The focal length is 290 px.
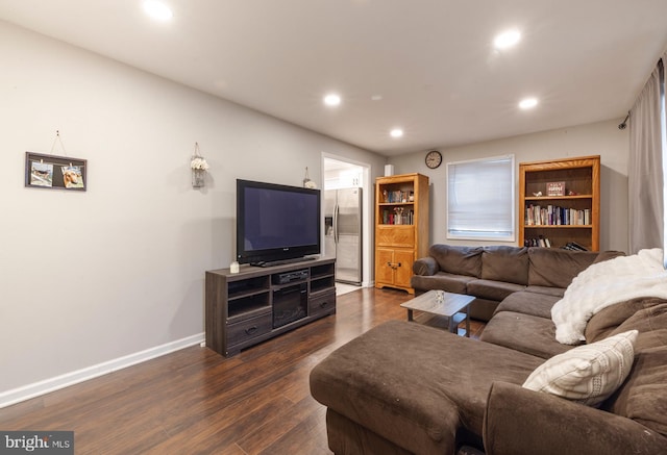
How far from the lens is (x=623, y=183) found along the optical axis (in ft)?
11.9

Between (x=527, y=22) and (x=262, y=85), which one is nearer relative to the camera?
(x=527, y=22)

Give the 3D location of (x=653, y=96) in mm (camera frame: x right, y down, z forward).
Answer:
(2712, -1111, 2414)

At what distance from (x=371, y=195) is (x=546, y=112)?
277cm

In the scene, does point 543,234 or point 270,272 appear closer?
point 270,272

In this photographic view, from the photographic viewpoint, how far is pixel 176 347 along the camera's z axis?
2.67 meters

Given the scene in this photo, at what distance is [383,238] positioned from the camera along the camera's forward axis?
5156 mm

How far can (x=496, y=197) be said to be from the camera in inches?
179

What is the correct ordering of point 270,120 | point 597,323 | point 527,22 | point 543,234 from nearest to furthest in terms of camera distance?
point 597,323 → point 527,22 → point 270,120 → point 543,234

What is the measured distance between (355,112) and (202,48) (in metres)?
1.80

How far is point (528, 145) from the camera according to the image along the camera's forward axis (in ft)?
14.0

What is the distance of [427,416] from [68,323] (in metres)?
2.55

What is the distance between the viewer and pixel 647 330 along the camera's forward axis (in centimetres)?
117

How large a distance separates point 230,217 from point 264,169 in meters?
0.73

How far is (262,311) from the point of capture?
2.79 meters

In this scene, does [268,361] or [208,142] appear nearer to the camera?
[268,361]

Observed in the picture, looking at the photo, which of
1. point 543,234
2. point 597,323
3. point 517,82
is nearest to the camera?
point 597,323

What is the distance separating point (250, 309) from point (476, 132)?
12.8 ft

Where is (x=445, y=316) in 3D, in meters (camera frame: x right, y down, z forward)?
(0.95, 0.75, 2.42)

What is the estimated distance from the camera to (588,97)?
3.00 metres

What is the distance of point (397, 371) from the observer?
1.34 metres

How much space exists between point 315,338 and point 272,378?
77 centimetres

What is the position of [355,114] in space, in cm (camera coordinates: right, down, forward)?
(27, -139, 348)
